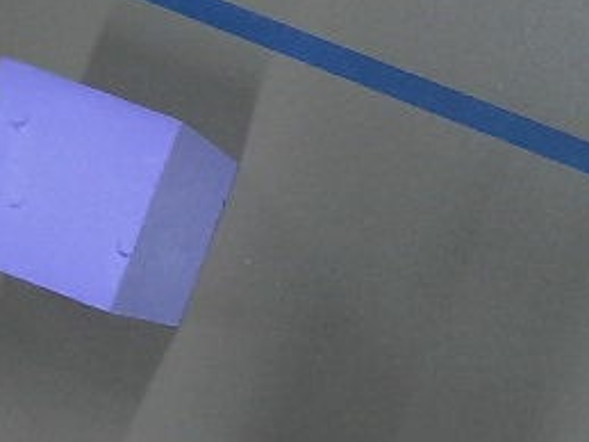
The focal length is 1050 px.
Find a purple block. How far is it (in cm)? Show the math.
Pixel: (87, 194)
Edges: (51, 288), (122, 100)
Span in the image = sqrt((122 - 51)**2 + (288 - 100)**2) = 201 px
True span ~ 5.8 cm
Depth = focal length * true span / span in the image = 1050 * 5.8 / 201 = 30.3 cm
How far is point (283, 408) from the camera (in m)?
0.355
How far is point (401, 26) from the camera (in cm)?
35.8
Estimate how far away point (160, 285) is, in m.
0.330
